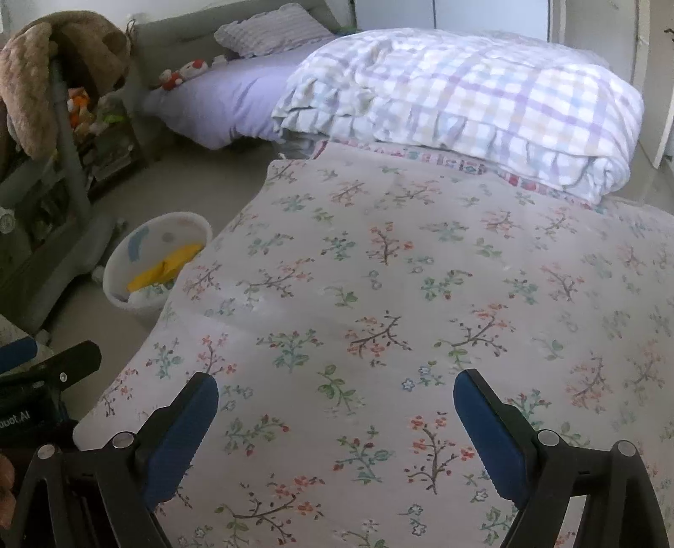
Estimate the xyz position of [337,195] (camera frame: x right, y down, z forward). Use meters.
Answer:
(-0.001, -0.116, 0.401)

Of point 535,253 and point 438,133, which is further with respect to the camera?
point 438,133

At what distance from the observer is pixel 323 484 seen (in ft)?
0.594

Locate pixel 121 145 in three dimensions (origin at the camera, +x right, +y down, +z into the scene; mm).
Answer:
(-1207, -764, 1277)

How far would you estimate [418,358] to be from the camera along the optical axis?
9.44 inches

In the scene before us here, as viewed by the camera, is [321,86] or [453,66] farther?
[321,86]

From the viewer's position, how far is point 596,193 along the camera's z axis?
320 mm

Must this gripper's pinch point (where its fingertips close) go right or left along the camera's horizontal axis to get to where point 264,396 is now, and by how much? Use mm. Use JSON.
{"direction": "left", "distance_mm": 60}

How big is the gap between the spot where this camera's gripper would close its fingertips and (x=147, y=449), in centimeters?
8.6

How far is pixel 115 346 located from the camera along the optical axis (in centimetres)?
65.4

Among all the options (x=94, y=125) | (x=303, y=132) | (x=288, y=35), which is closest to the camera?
(x=303, y=132)

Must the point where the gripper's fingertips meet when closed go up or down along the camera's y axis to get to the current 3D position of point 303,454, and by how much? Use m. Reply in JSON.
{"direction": "down", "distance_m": 0.087}

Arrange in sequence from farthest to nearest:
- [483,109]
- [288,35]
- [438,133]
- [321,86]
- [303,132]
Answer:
1. [288,35]
2. [303,132]
3. [321,86]
4. [438,133]
5. [483,109]

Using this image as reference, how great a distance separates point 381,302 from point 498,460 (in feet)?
0.705

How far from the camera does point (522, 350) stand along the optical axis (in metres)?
0.229

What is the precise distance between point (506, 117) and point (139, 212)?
130.4 centimetres

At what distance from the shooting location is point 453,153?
42.7 cm

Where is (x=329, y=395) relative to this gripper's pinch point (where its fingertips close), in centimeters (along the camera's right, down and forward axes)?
(-0.8, 5.0, 9.9)

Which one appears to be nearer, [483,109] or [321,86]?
[483,109]

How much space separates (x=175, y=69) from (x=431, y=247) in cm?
166.2

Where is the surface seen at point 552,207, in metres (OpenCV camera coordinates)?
(0.303, -0.107, 0.349)

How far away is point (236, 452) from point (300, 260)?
204 mm

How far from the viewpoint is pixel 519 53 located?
0.381 m

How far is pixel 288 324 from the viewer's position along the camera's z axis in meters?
0.276

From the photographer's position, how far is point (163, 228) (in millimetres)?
452

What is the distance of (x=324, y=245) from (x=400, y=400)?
0.189m

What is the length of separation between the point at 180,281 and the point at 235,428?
193 millimetres
